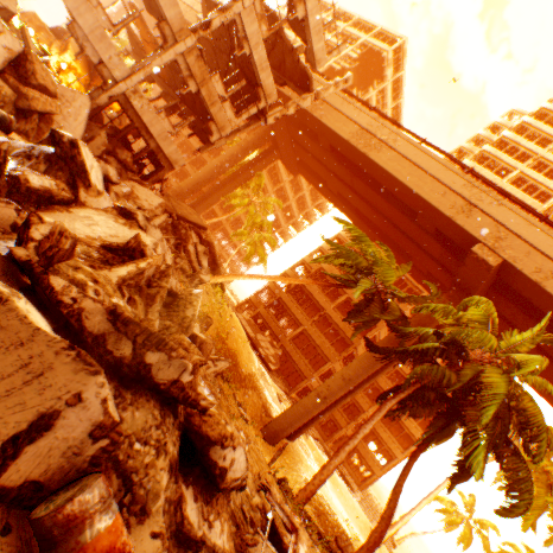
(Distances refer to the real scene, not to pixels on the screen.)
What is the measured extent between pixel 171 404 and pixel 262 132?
1439 inches

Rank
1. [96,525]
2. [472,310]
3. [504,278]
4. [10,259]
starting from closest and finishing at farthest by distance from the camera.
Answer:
[96,525] < [10,259] < [472,310] < [504,278]

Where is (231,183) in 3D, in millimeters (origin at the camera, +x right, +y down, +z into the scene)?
(-4865, -9906, 40000)

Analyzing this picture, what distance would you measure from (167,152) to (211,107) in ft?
10.1

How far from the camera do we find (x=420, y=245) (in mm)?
30285

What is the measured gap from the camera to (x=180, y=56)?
1599 centimetres

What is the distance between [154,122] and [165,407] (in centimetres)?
1574

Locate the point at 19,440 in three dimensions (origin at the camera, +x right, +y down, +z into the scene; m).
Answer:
(-1.96, 1.25, 2.76)

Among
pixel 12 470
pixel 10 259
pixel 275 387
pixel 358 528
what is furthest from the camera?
pixel 275 387

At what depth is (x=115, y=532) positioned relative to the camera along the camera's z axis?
8.83 ft

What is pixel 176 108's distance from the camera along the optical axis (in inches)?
900

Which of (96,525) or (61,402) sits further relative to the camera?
(61,402)

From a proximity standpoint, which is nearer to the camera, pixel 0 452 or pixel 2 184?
pixel 0 452

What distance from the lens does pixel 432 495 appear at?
2457 centimetres

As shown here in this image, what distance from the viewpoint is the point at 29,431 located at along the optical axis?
9.14 ft

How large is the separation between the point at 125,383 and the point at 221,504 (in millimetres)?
2805

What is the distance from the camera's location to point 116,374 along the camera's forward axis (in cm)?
470

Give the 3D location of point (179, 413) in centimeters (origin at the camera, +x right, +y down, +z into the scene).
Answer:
(-138, 193, 527)

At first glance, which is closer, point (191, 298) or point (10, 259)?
point (10, 259)

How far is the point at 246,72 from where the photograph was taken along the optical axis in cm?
2036

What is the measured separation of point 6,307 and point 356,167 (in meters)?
32.4

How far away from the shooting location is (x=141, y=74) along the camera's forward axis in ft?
50.5

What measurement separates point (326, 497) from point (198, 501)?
70.9 ft
